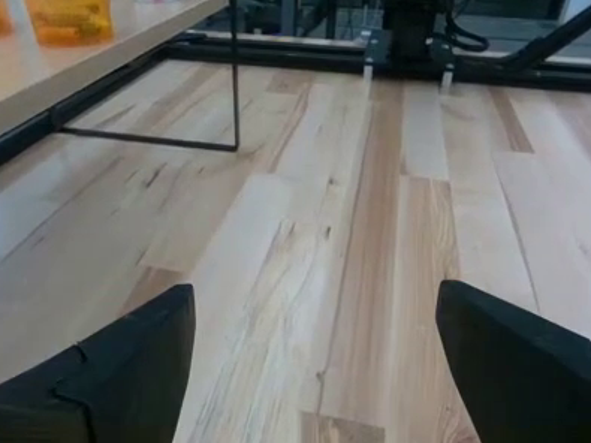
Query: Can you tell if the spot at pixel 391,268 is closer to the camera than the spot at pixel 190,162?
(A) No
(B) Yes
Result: B
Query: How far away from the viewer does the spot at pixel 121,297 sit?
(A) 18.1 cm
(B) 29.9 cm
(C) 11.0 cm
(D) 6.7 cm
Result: B
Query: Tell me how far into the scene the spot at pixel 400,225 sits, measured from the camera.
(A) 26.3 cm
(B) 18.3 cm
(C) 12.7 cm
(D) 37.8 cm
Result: D
